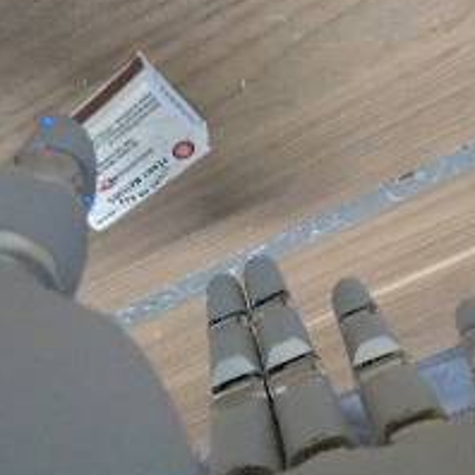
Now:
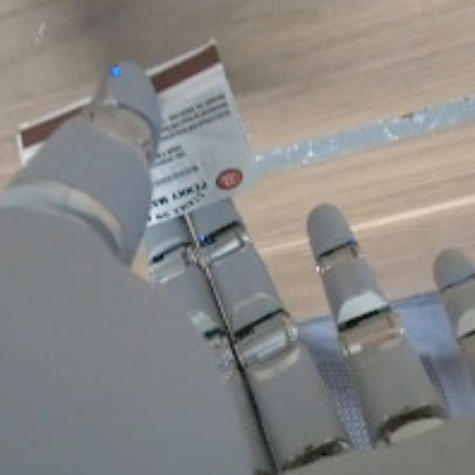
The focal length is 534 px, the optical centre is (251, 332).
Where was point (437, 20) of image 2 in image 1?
[417, 79]
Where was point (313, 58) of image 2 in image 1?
[297, 142]
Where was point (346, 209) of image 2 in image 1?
[366, 276]
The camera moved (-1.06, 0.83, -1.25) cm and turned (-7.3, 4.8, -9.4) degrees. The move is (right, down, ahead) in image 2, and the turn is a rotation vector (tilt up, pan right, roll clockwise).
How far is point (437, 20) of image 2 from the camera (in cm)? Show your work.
Same point in image 1: (417, 79)
Lens distortion: small, but non-square pixels can throw off triangulation
Estimated depth ≈ 20.5 cm
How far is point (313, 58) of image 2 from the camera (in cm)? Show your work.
Same point in image 1: (297, 142)
Lens distortion: small, but non-square pixels can throw off triangulation
Estimated depth ≈ 21.3 cm
